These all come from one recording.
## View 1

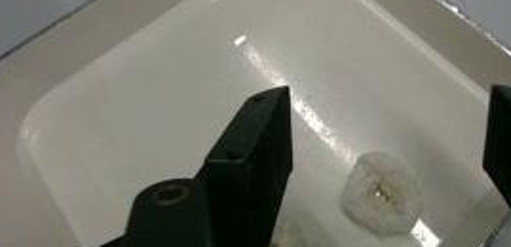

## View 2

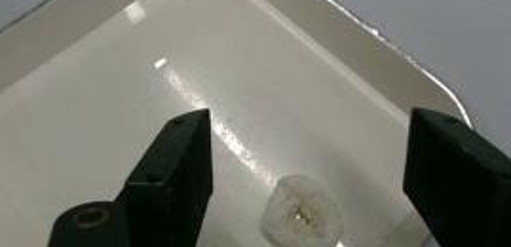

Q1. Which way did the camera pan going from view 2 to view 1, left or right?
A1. left

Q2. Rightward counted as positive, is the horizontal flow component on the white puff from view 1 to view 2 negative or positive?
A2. negative

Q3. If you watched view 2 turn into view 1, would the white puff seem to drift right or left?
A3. right

